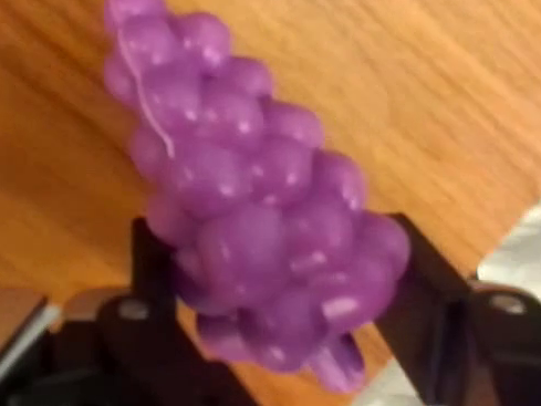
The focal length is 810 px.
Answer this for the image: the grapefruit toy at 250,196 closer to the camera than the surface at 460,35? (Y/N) Y
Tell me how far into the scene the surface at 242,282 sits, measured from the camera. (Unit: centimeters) 13.9
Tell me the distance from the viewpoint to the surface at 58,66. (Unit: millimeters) 168
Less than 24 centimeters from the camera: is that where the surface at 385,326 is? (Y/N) Y
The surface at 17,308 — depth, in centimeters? 11.9
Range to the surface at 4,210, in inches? 7.0
